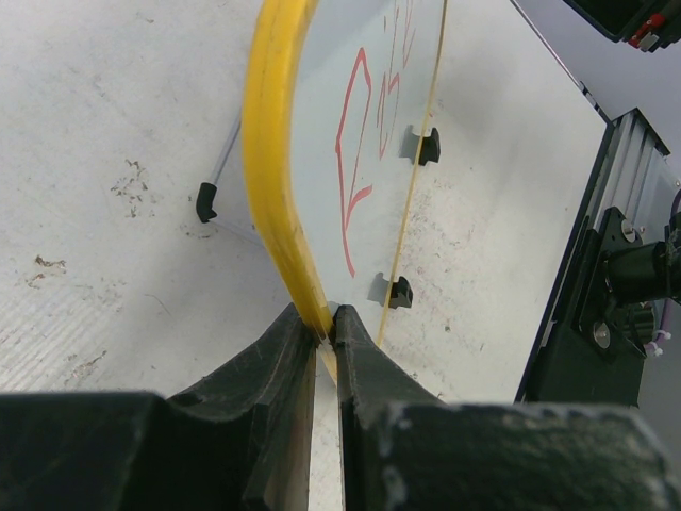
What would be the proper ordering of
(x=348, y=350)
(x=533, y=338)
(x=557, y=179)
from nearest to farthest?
(x=348, y=350) → (x=533, y=338) → (x=557, y=179)

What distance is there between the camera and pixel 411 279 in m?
0.384

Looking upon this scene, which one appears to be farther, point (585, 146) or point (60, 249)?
point (585, 146)

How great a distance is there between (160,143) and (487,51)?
0.395 meters

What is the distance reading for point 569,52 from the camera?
0.655m

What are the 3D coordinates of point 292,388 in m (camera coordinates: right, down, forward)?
(-0.009, 0.025, 0.088)

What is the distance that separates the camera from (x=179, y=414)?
40 millimetres

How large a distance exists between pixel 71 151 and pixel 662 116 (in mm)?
744

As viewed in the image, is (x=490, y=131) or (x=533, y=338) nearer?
(x=533, y=338)

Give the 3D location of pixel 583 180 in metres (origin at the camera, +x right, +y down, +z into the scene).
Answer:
(0.302, -0.093, 0.571)

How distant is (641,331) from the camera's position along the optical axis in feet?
1.697

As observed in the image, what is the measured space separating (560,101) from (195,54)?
1.524 feet

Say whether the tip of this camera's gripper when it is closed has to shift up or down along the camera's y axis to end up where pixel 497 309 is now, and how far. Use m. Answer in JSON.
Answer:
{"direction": "down", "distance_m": 0.032}

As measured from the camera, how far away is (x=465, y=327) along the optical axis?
1.330 feet

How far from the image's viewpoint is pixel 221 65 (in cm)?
33.7

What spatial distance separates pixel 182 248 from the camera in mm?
291

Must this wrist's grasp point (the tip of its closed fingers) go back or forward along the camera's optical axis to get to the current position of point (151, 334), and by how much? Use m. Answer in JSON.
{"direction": "forward", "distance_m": 0.121}

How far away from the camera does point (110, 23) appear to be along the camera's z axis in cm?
30.0

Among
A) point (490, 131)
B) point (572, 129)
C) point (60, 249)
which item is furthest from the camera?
point (572, 129)

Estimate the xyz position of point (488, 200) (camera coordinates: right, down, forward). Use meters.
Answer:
(0.149, -0.055, 0.462)

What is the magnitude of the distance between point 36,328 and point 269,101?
23.9cm

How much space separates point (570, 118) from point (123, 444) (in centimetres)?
66.4

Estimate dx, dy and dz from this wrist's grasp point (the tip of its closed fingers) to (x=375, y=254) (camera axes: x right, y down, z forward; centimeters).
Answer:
(3.2, -1.9, 20.4)

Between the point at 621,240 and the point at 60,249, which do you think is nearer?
the point at 60,249

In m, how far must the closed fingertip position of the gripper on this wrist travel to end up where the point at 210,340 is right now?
0.161

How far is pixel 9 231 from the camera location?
0.803 feet

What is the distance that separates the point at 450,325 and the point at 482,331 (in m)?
0.039
